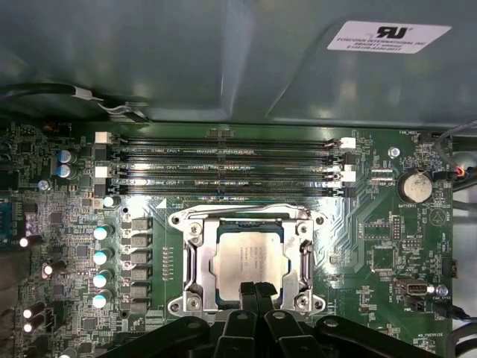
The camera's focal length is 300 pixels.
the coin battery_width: 23 mm
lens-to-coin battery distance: 196 mm
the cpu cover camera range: 184 mm
